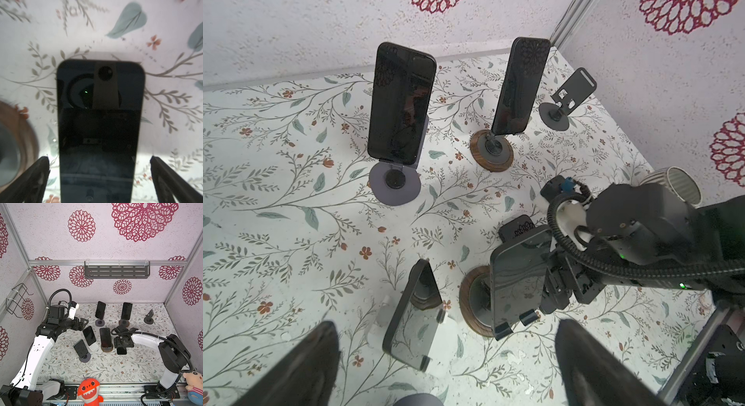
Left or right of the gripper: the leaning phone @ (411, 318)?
left
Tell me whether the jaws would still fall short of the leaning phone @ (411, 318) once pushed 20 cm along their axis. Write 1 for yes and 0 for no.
0
